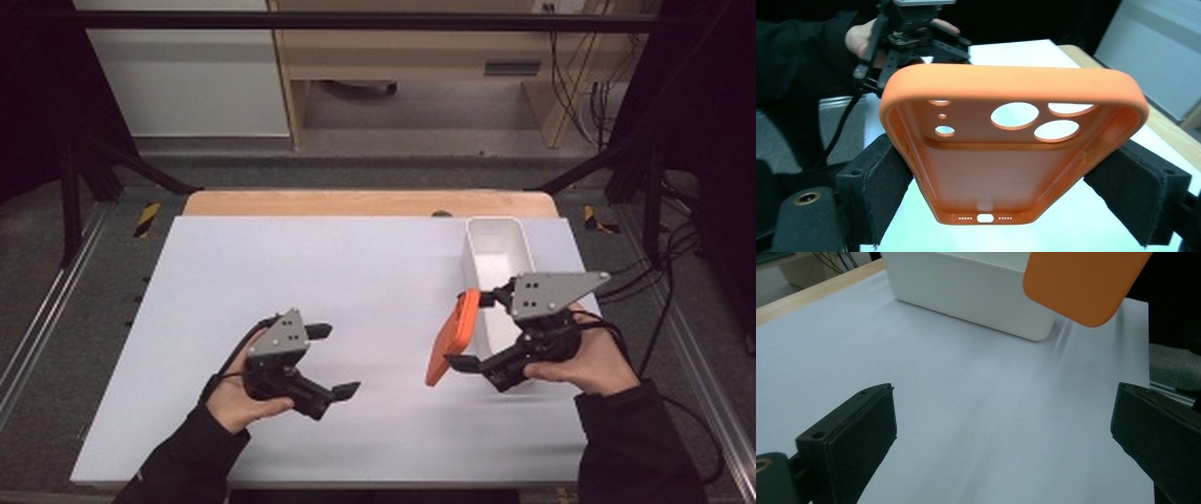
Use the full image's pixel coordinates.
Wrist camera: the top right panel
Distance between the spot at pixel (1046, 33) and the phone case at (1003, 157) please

~1.52 m

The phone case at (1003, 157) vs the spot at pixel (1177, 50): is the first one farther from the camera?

no

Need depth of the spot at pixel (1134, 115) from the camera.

~0.06 m

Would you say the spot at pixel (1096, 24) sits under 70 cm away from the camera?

no

